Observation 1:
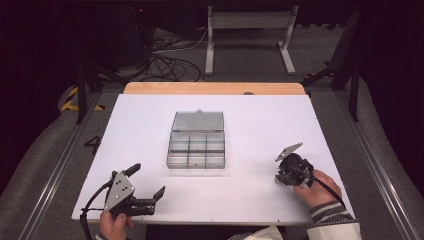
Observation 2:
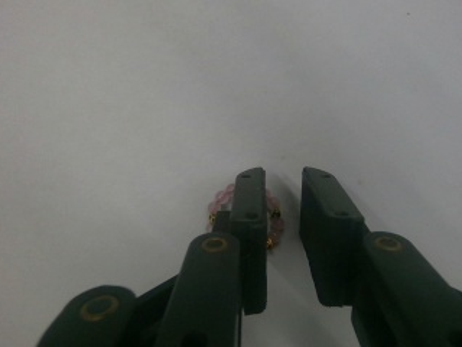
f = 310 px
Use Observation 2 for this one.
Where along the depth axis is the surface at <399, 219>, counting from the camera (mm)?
I'd estimate 114 mm.

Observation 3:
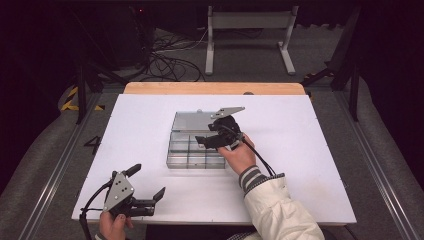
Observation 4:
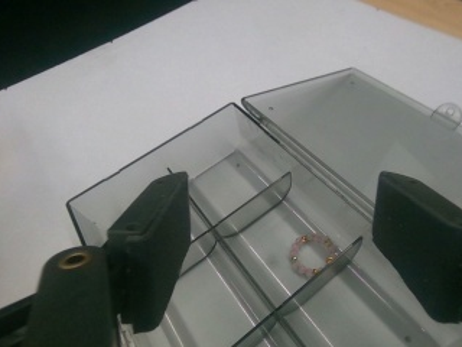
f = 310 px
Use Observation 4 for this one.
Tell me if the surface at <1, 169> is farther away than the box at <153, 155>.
yep

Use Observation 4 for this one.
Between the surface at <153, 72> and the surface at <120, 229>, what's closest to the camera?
the surface at <120, 229>

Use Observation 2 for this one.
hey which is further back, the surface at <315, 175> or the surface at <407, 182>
My answer is the surface at <407, 182>.

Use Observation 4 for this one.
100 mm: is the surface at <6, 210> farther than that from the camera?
yep

